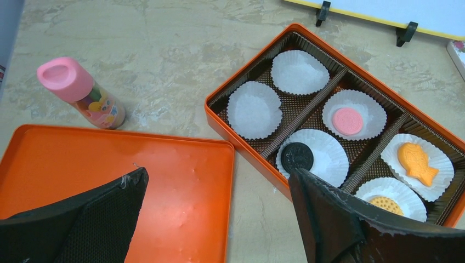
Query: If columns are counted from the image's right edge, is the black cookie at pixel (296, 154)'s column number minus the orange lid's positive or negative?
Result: negative
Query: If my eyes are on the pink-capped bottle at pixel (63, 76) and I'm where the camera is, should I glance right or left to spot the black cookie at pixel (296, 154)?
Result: right
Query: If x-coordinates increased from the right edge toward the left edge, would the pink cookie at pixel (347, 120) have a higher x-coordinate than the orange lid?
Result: no
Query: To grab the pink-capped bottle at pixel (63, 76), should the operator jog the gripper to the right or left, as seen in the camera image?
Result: left
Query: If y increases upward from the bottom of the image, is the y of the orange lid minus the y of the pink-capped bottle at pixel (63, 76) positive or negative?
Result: negative
